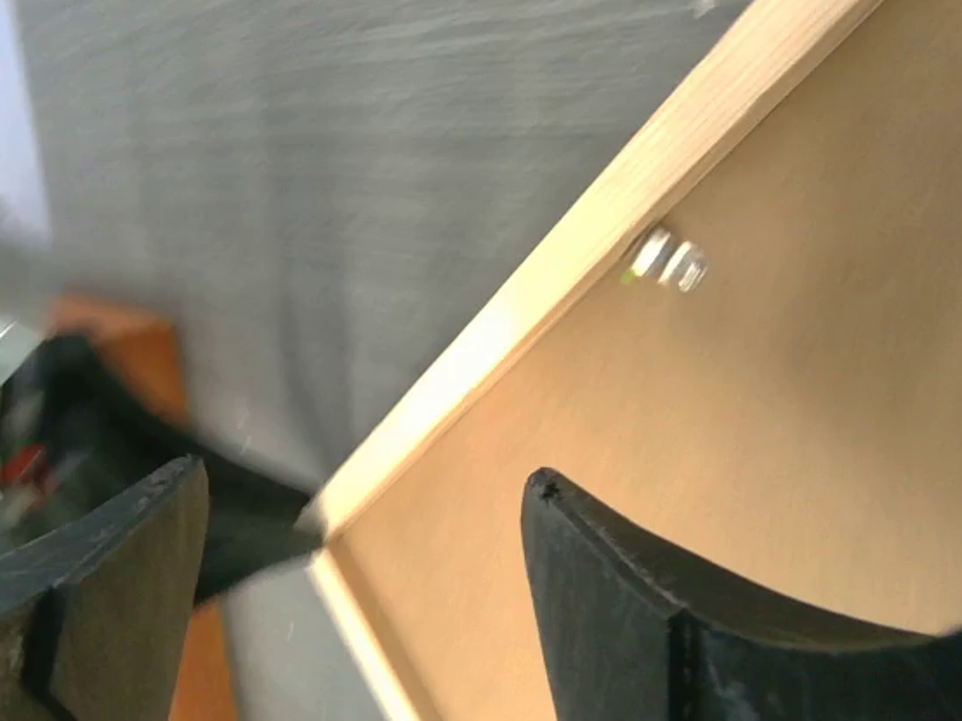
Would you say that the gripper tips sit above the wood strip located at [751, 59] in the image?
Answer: no
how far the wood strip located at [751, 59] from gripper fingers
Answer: about 11.1 cm
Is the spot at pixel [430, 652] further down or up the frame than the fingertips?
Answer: down
